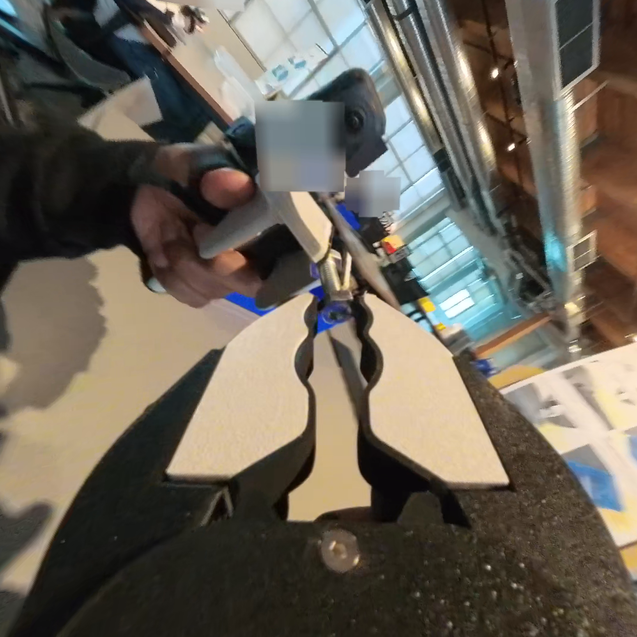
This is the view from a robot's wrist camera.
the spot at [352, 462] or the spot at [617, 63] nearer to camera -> the spot at [352, 462]
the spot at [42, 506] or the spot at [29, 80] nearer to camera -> the spot at [42, 506]
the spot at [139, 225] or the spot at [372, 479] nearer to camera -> the spot at [372, 479]
